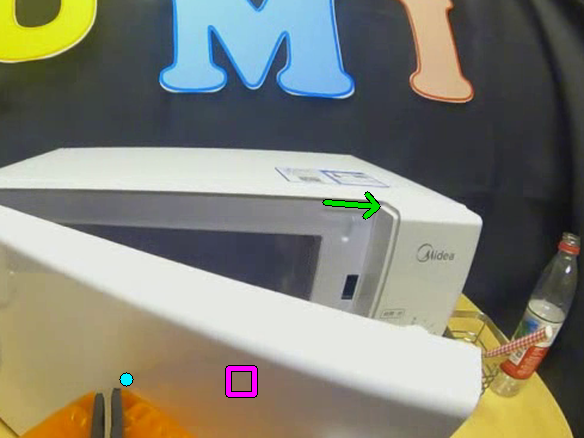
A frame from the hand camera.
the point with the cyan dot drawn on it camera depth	5 in
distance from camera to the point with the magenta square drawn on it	4 in
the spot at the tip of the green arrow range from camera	9 in
